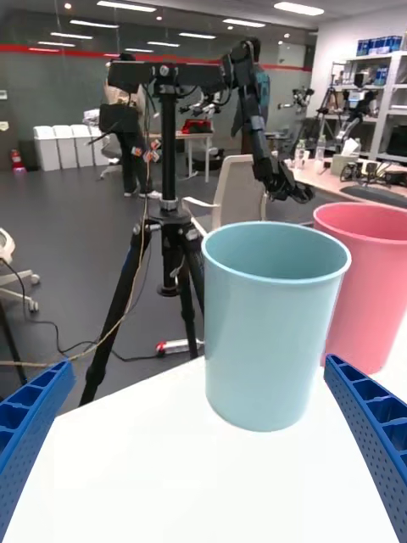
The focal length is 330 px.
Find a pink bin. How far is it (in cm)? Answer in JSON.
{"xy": [371, 285], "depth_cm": 42.7}
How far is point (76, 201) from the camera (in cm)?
429.8
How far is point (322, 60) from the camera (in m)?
6.903
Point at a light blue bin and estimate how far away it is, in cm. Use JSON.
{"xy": [272, 326], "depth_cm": 33.3}
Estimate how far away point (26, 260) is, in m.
2.762
